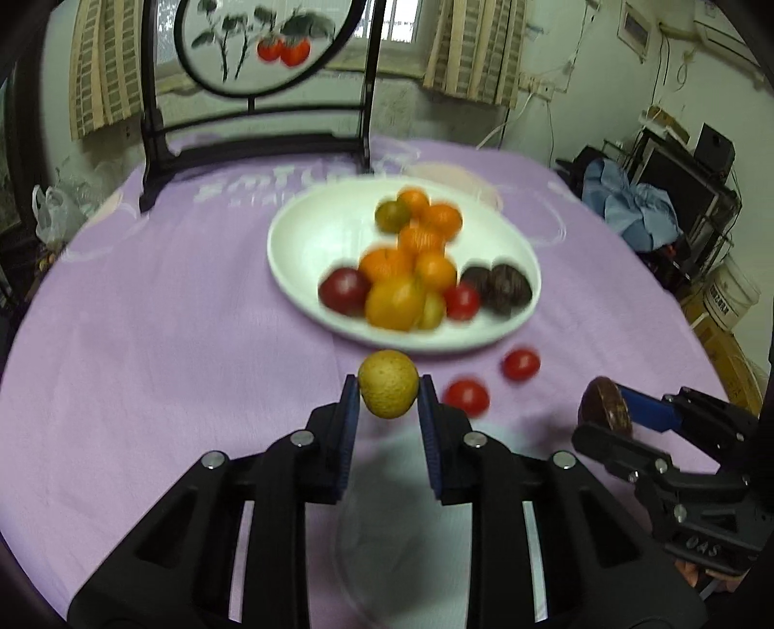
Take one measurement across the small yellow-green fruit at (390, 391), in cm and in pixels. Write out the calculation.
Physical size: about 2.8 cm
Opposite edges: (382, 350), (396, 418)
Apparent size = sqrt((396 - 382)^2 + (418 - 350)^2) = 69 px
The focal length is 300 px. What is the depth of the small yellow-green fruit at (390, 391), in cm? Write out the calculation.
Distance = focal length * physical size / apparent size = 300 * 2.8 / 69 = 12.2 cm
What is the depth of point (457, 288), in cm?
22.1
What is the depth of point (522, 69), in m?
0.783
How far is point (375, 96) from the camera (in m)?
0.841
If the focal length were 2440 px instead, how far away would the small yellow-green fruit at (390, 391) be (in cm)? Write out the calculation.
Distance = focal length * physical size / apparent size = 2440 * 2.8 / 69 = 99.0 cm
